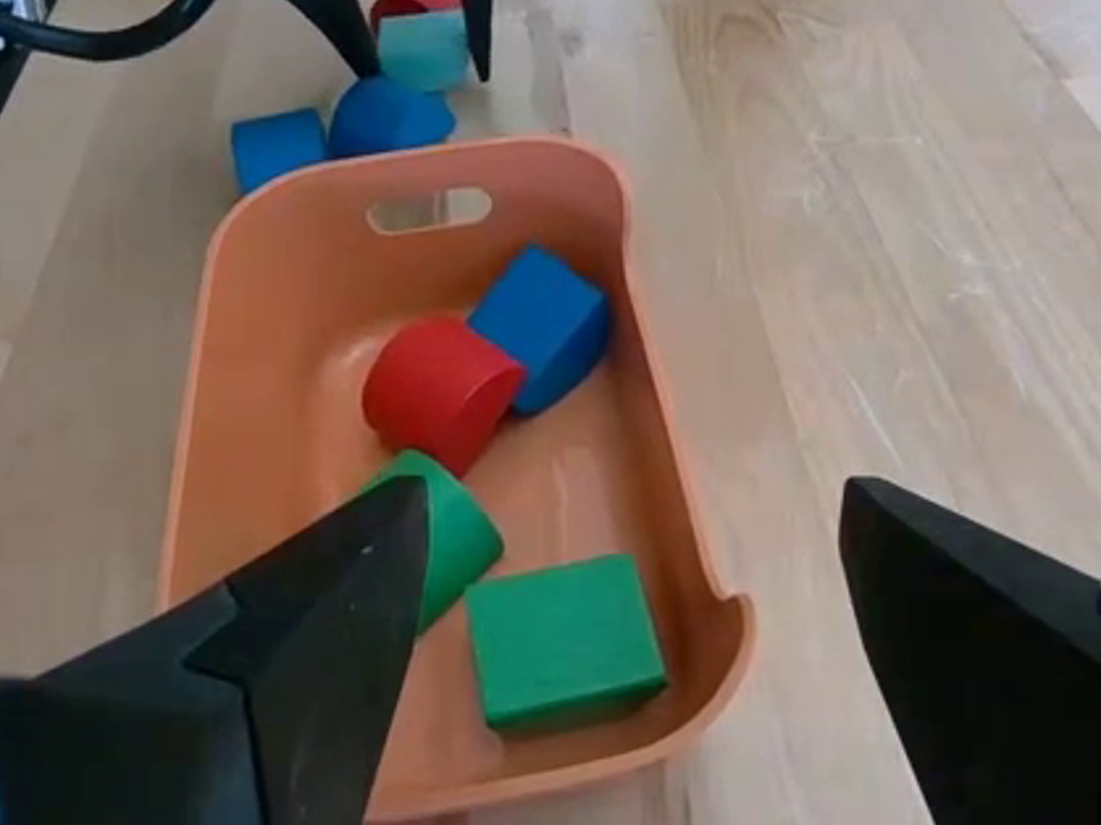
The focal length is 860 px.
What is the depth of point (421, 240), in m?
0.23
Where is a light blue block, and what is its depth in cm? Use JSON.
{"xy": [424, 40], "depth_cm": 32.7}
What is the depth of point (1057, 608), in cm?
7.0
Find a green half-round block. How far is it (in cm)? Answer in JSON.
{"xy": [463, 542], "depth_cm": 19.9}
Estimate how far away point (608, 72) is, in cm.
33.9
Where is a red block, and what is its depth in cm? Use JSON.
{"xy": [448, 379], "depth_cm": 21.1}
